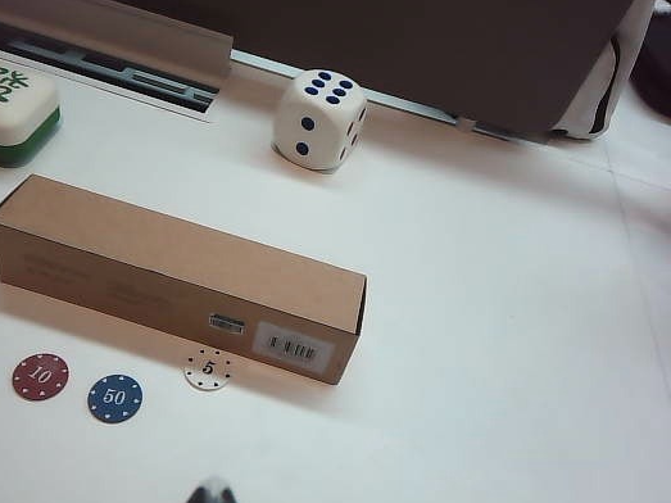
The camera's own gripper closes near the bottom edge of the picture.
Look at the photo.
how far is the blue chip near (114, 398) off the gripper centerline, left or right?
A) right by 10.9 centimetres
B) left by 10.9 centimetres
B)
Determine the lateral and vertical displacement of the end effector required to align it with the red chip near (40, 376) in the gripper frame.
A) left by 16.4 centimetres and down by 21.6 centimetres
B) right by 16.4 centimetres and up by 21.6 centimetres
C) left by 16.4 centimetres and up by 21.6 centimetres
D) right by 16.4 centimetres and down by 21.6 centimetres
A)
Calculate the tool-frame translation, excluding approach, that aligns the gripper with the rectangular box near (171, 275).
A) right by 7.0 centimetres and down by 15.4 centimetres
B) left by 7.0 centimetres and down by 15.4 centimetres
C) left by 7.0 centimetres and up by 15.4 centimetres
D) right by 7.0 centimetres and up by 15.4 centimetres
B)
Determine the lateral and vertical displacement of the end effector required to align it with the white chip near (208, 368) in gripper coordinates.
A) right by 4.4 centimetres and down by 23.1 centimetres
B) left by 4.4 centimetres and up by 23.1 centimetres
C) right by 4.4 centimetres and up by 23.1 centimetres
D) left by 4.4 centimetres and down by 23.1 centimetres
D)
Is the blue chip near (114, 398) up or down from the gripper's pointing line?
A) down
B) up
A)
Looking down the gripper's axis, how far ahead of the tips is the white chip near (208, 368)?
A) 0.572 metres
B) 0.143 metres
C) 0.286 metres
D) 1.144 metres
C)
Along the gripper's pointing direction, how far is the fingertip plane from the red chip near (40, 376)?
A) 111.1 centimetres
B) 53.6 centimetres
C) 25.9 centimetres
C)
